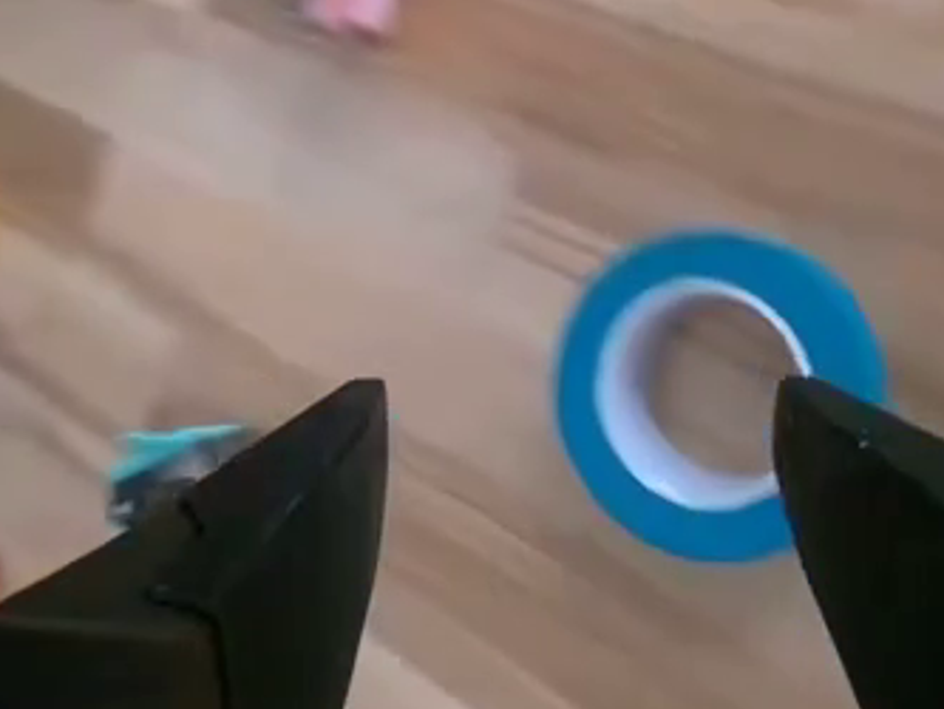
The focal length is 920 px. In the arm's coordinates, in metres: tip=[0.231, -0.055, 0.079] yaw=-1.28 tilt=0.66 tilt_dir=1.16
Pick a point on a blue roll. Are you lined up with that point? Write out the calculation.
Blue roll: pixel (718, 392)
Where the gripper would land if it went straight down: (781, 363)
Offset right in the picture ≈ -0.013 m
Offset up in the picture ≈ -0.006 m
Picture right, in the arm's axes = (cos(yaw), sin(yaw)) = (cos(-1.28), sin(-1.28)) = (0.287, -0.958)
Picture up, in the arm's axes = (-sin(yaw), cos(yaw)) = (0.958, 0.287)
Move = offset right · picture right + offset up · picture up = -0.013 · (0.287, -0.958) + (-0.006) · (0.958, 0.287) = (-0.009, 0.011) m
Goal = tip + move = (0.231, -0.055) + (-0.009, 0.011) = (0.222, -0.044) m
Length of the move = √((-0.009)² + 0.011²) = 0.014 m
Lined up (within 0.02 m)? 0.014 < 0.02, so yes
